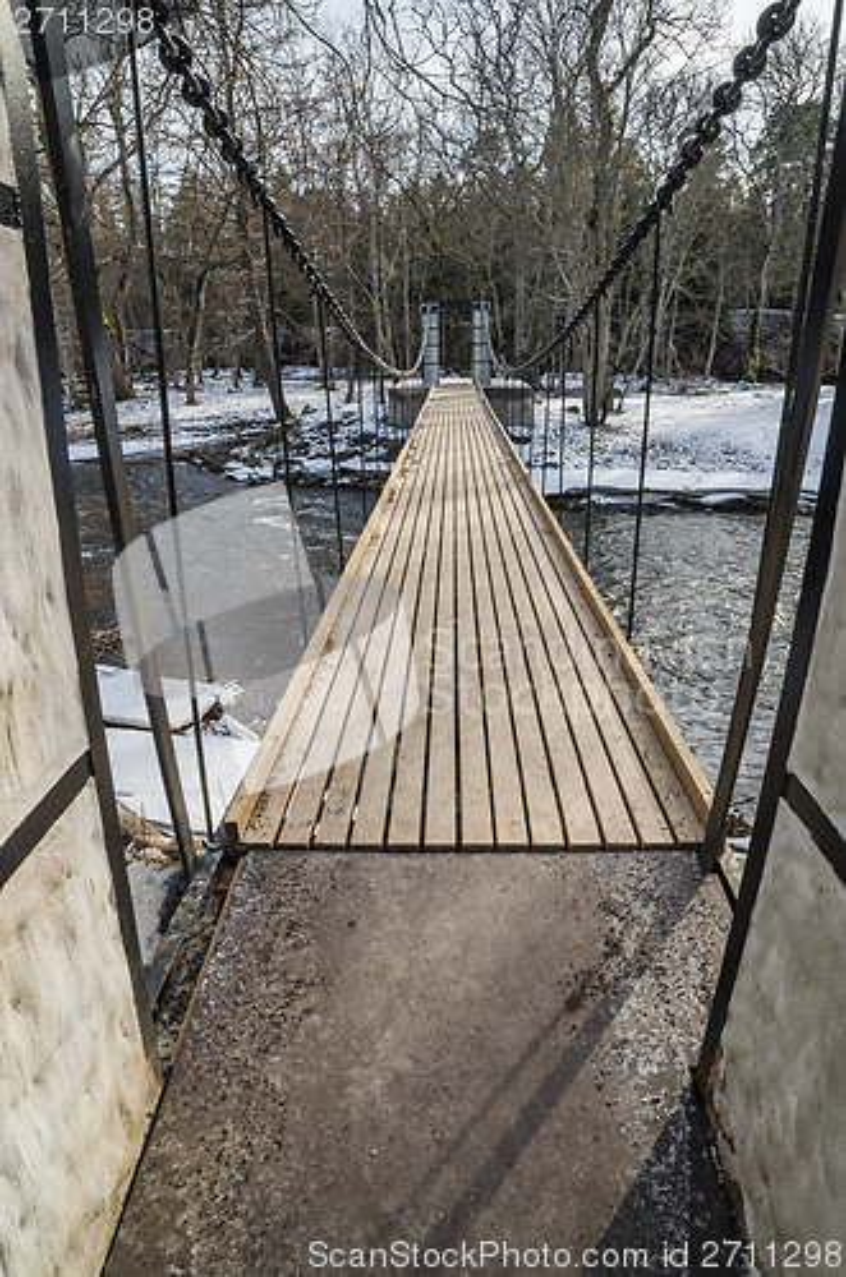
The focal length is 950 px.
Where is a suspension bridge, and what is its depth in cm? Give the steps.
Position in the image: (469, 680)
Endpoints: (428, 399), (499, 849)
Apparent span = sqrt((499 - 428)^2 + (849 - 399)^2) = 456 px
Physical span: about 133.3 cm
Depth = focal length * physical span / apparent span = 950 * 133.3 / 456 = 277.7 cm
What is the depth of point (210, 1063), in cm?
179.5
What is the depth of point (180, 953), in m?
1.959
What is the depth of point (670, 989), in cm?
189.0
